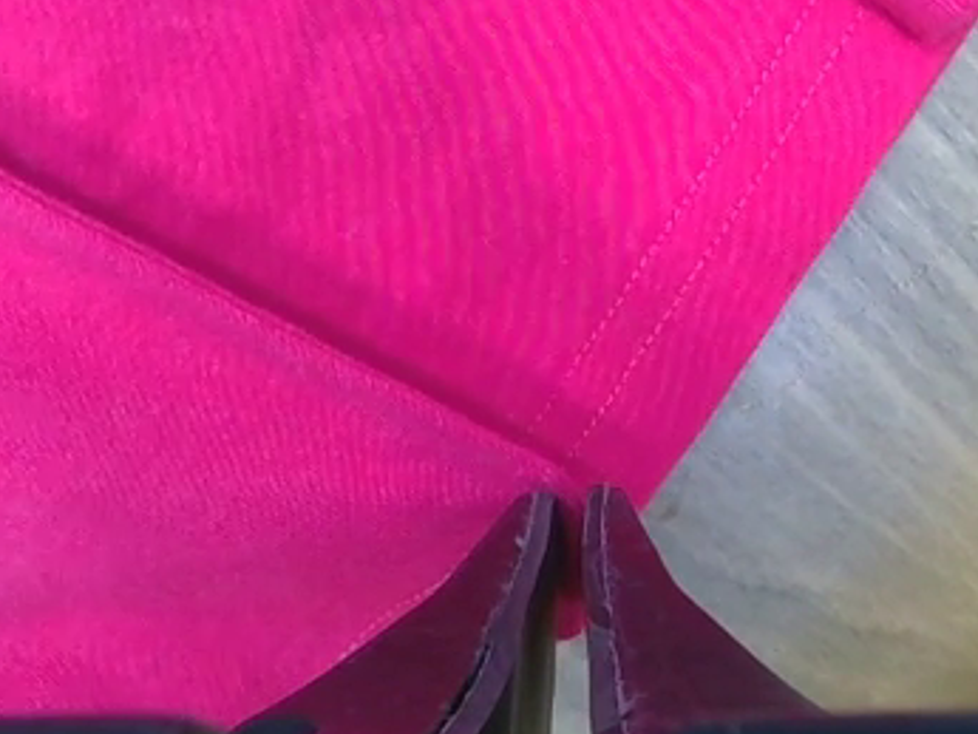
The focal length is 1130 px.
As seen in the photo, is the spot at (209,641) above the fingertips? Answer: No.
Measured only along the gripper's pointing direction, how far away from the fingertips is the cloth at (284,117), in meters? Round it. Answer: 0.04 m in the pointing direction.
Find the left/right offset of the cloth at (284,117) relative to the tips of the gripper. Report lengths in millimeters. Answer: My estimate is 39 mm left.
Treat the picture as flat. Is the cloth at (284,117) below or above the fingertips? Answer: In the picture, the cloth at (284,117) is above the fingertips.
